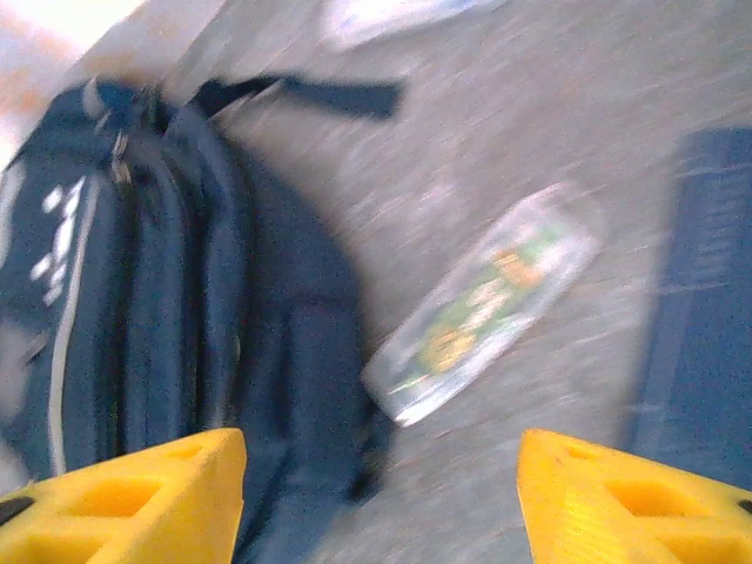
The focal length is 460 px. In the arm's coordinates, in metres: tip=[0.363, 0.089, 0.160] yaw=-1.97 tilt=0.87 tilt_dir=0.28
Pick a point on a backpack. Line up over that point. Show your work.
Backpack: pixel (176, 270)
Going straight down, the gripper lands at: (571, 401)
Gap right in the image ≈ -0.175 m
Gap up in the image ≈ 0.066 m
Image right, in the arm's axes = (cos(yaw), sin(yaw)) = (cos(-1.97), sin(-1.97)) = (-0.389, -0.921)
Image up, in the arm's axes = (-sin(yaw), cos(yaw)) = (0.921, -0.389)
Move = gap right * image right + gap up * image up = -0.175 * (-0.389, -0.921) + 0.066 * (0.921, -0.389) = (0.129, 0.136) m
Target = tip + move = (0.363, 0.089) + (0.129, 0.136) = (0.492, 0.225) m
Length of the move = sqrt(0.129^2 + 0.136^2) = 0.187 m
Lined up to begin with (within 0.02 m)? 0.187 >= 0.02, so no
